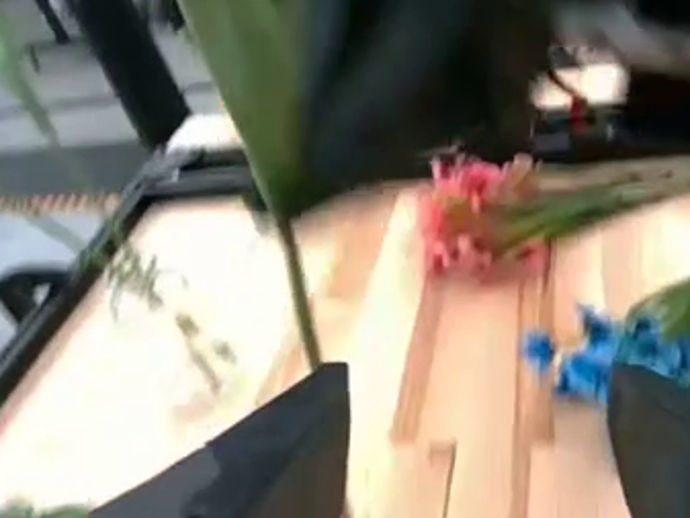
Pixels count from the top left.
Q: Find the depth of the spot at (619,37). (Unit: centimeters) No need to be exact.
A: 16 centimeters.
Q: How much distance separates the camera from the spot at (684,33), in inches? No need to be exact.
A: 6 inches.
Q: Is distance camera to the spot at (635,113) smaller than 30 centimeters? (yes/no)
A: Yes.
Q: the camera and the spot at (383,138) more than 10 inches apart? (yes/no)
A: No.
